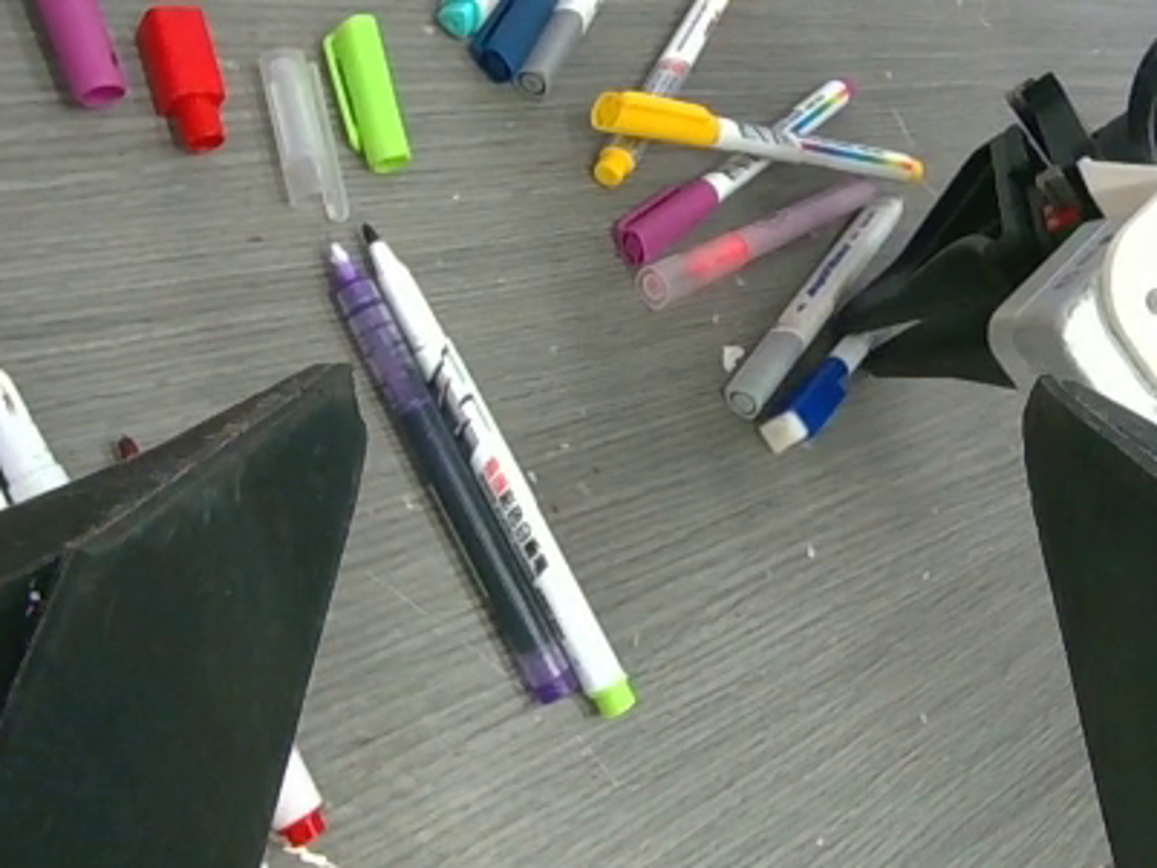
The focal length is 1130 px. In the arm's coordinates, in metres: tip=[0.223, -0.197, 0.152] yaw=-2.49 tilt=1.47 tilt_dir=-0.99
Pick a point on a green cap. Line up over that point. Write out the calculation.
Green cap: pixel (350, 50)
Where the gripper would land: (307, 616)
Offset right in the picture ≈ -0.023 m, after correcting for the viewing angle (in raw pixels, the point is right of the landing spot)
Offset up in the picture ≈ 0.138 m
Picture right, in the arm's axes = (cos(yaw), sin(yaw)) = (cos(-2.49), sin(-2.49)) = (-0.795, -0.606)
Picture up, in the arm's axes = (-sin(yaw), cos(yaw)) = (0.606, -0.795)
Move = offset right · picture right + offset up · picture up = -0.023 · (-0.795, -0.606) + 0.138 · (0.606, -0.795) = (0.102, -0.096) m
Goal = tip + move = (0.223, -0.197) + (0.102, -0.096) = (0.325, -0.293) m
Length of the move = √(0.102² + (-0.096)²) = 0.140 m
Already lined up (within 0.02 m)? 0.140 ≥ 0.02, so no
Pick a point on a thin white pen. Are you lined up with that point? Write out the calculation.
Thin white pen: pixel (491, 459)
Where the gripper would land: (307, 616)
Offset right in the picture ≈ 0.033 m
Offset up in the picture ≈ 0.042 m
Picture right, in the arm's axes = (cos(yaw), sin(yaw)) = (cos(-2.49), sin(-2.49)) = (-0.795, -0.606)
Picture up, in the arm's axes = (-sin(yaw), cos(yaw)) = (0.606, -0.795)
Move = offset right · picture right + offset up · picture up = 0.033 · (-0.795, -0.606) + 0.042 · (0.606, -0.795) = (-0.001, -0.053) m
Goal = tip + move = (0.223, -0.197) + (-0.001, -0.053) = (0.222, -0.250) m
Length of the move = √((-0.001)² + (-0.053)²) = 0.053 m
Lined up (within 0.02 m)? 0.053 ≥ 0.02, so no
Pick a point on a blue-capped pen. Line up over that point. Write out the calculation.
Blue-capped pen: pixel (512, 36)
Where the gripper would land: (307, 616)
Offset right in the picture ≈ 0.020 m
Offset up in the picture ≈ 0.167 m
Picture right, in the arm's axes = (cos(yaw), sin(yaw)) = (cos(-2.49), sin(-2.49)) = (-0.795, -0.606)
Picture up, in the arm's axes = (-sin(yaw), cos(yaw)) = (0.606, -0.795)
Move = offset right · picture right + offset up · picture up = 0.020 · (-0.795, -0.606) + 0.167 · (0.606, -0.795) = (0.085, -0.145) m
Goal = tip + move = (0.223, -0.197) + (0.085, -0.145) = (0.308, -0.342) m
Length of the move = √(0.085² + (-0.145)²) = 0.168 m
Already lined up (within 0.02 m)? 0.168 ≥ 0.02, so no
